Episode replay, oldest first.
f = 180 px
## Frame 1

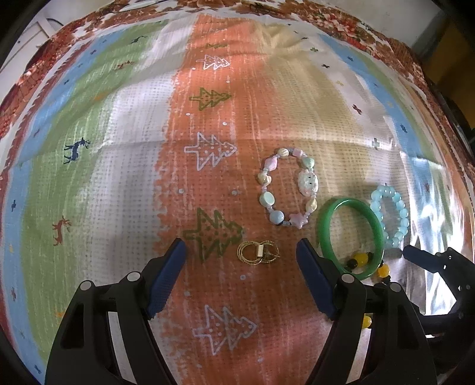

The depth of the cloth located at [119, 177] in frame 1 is 12.4 cm.
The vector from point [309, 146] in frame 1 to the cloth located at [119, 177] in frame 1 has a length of 17.0 cm.
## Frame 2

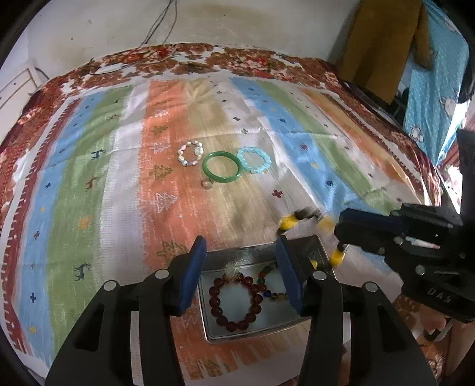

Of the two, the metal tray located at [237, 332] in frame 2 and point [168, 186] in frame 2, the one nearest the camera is the metal tray located at [237, 332] in frame 2.
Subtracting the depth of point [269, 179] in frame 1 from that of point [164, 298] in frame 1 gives -6.5 cm.
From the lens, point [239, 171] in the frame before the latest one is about 14.2 cm away.
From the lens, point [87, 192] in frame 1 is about 11.4 cm away.
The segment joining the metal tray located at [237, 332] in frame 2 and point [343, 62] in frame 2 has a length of 141.6 cm.
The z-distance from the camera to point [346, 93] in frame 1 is 20.5 cm.
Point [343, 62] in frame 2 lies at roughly 82.4 cm from the camera.
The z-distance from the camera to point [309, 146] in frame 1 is 15.9 cm.
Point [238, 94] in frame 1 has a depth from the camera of 17.2 cm.
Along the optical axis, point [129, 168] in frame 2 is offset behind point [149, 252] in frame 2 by 7.7 cm.
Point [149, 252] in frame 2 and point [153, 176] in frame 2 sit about 13.8 cm from each other.
